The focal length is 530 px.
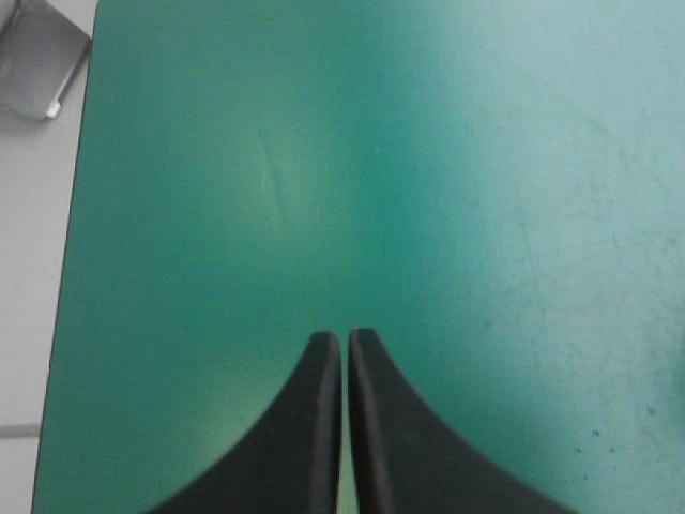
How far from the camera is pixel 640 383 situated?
0.281 metres

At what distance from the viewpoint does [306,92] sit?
400 mm

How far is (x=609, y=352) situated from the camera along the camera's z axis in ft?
0.950

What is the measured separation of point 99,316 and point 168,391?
0.282 feet

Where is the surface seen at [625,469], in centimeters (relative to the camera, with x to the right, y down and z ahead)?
(14.7, 12.2, 27.3)

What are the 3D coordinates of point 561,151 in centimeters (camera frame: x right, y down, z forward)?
(13.7, -4.9, 32.8)

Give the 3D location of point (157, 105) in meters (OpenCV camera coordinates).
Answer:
(-0.150, -0.104, 0.443)

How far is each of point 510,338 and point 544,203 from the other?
0.084 m

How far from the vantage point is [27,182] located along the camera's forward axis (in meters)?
0.467

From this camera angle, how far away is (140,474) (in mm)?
354

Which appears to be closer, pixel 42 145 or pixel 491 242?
pixel 491 242

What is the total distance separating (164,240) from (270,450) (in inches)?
13.90

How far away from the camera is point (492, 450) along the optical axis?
11.56 inches

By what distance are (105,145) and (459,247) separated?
30.8 cm

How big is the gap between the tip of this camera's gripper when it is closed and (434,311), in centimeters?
21.4

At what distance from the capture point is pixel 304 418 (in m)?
0.081

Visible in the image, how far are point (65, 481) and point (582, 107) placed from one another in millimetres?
424

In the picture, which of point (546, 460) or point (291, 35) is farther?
point (291, 35)

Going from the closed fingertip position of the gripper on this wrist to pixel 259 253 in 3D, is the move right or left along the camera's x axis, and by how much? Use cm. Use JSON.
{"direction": "left", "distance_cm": 5.7}

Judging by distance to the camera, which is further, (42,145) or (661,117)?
(42,145)

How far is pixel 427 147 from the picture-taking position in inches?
14.06

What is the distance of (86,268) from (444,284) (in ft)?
0.914

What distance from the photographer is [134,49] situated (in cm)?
47.1

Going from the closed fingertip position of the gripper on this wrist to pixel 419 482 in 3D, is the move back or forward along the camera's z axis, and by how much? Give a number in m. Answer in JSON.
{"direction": "back", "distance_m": 0.056}

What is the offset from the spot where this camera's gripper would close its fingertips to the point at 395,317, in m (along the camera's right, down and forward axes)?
(0.034, 0.023, 0.211)
